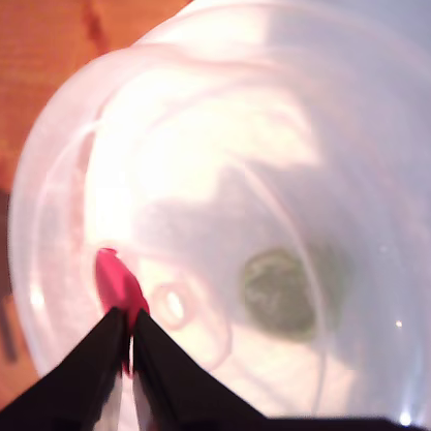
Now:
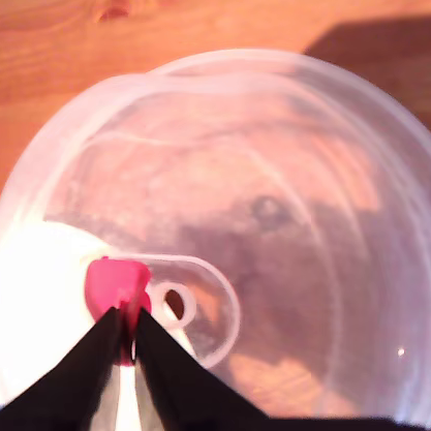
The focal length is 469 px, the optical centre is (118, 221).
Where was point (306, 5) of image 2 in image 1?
out of view
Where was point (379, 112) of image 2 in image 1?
out of view
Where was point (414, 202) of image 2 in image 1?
out of view
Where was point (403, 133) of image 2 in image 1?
out of view
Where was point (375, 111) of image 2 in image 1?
out of view
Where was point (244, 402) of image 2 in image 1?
on the gripper
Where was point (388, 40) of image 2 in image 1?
out of view
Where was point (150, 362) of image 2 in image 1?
on the gripper
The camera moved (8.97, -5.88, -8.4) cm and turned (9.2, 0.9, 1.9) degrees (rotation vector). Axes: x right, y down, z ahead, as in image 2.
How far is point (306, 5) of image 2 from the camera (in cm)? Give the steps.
In image 1: out of view, so can't triangulate
Depth: about 17.2 cm
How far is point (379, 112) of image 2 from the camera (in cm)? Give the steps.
In image 1: out of view, so can't triangulate
Depth: about 15.9 cm
